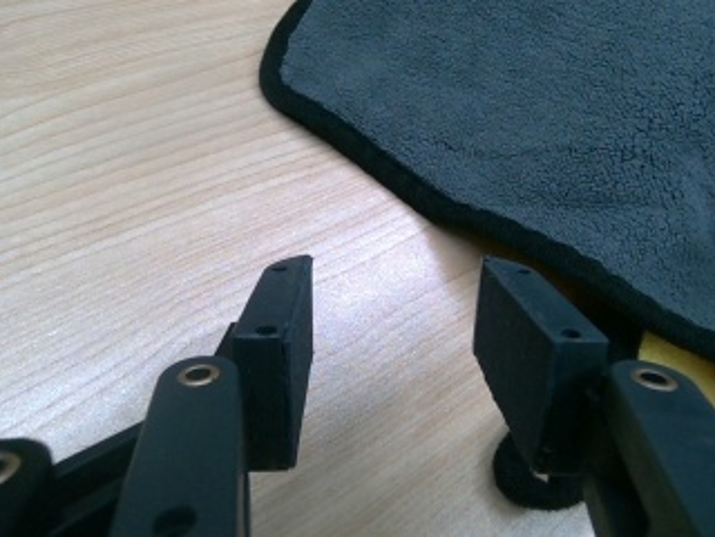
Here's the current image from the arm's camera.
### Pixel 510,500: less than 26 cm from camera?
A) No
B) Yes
B) Yes

